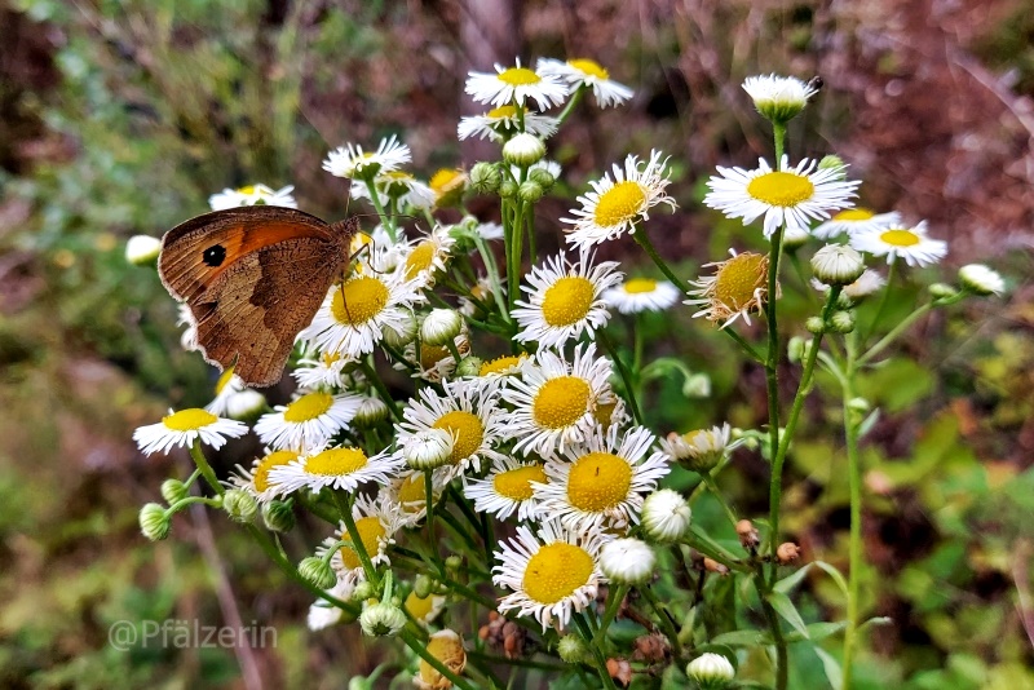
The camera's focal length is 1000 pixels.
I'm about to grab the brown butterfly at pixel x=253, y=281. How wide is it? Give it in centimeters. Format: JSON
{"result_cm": 2.1}
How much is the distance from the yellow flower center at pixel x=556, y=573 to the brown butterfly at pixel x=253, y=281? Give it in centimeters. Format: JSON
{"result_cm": 6.5}
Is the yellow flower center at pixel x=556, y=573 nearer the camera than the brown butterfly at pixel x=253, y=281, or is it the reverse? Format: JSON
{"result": "yellow flower center"}
